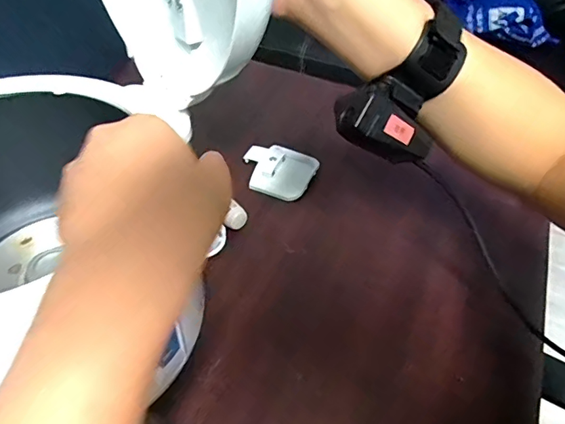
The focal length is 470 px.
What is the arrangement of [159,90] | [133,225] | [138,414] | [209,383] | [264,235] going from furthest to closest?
1. [264,235]
2. [209,383]
3. [159,90]
4. [133,225]
5. [138,414]

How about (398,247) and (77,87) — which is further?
(398,247)

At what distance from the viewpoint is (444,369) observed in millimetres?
376

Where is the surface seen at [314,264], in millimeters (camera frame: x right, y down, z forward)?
(30, 50, 438)

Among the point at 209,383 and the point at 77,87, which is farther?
the point at 209,383

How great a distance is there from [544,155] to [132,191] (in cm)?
27.4

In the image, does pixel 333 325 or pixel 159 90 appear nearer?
pixel 159 90

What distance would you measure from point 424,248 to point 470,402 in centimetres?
15.3

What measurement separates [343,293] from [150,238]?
0.268 m

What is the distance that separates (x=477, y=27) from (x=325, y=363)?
4.638 ft

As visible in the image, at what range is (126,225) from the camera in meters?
0.180

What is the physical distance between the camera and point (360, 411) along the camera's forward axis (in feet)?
1.131

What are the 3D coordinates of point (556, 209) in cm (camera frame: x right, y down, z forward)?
(19.2, -0.2, 32.6)

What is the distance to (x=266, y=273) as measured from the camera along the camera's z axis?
1.405ft

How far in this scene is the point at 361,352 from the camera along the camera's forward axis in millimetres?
378

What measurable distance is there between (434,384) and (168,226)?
0.905ft

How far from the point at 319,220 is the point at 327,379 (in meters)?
0.166

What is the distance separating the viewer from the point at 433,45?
0.916 feet

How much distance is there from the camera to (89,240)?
0.175 meters

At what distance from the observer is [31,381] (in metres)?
0.138

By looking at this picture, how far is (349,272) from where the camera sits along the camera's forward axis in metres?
0.435

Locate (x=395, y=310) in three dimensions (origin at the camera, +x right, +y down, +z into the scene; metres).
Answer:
(0.100, 0.087, 0.411)

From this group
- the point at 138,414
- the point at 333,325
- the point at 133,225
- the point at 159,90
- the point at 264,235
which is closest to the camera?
the point at 138,414
